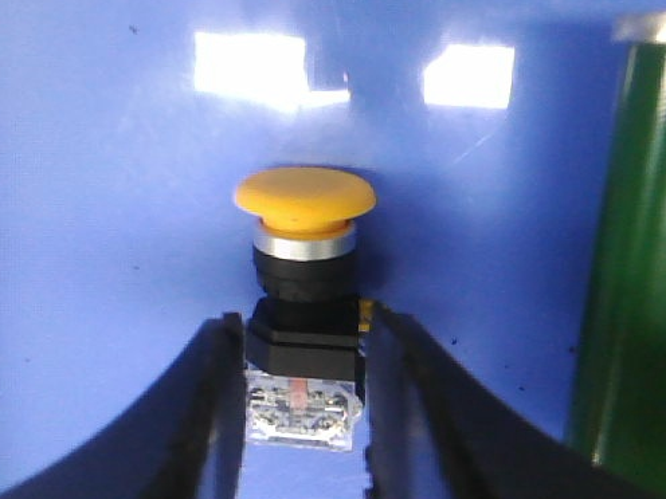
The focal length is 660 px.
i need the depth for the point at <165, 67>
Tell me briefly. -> Around 0.192 m.
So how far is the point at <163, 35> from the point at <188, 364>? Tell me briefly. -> Around 0.121 m.
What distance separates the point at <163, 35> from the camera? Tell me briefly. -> The depth is 0.189 m.
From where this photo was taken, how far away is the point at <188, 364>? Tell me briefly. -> Approximately 0.104 m.
